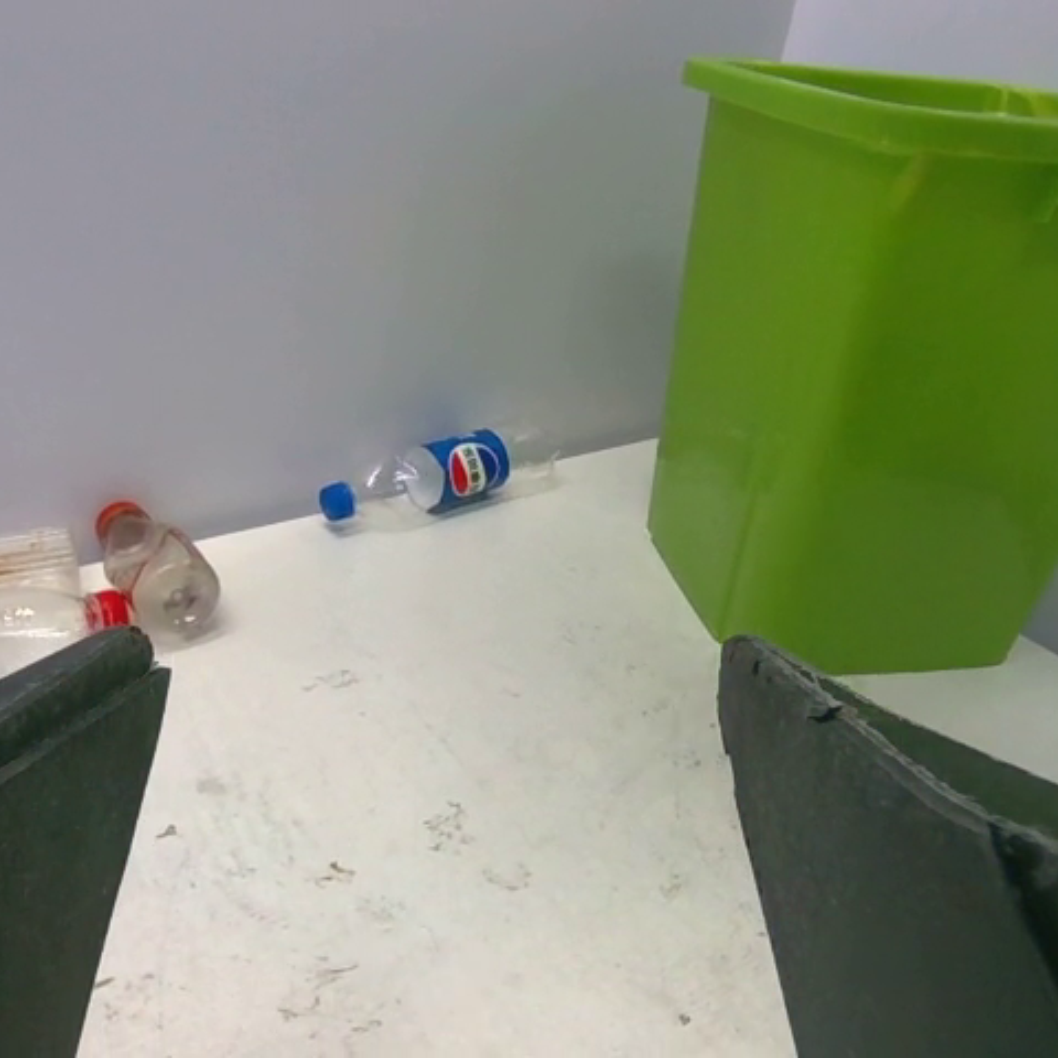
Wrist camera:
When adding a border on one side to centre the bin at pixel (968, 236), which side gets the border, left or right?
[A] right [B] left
A
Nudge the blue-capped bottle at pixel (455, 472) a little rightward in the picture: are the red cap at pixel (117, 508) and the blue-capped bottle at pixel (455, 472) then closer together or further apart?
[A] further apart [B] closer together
A
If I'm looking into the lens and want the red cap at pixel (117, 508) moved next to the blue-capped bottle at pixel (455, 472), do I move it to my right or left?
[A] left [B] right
A
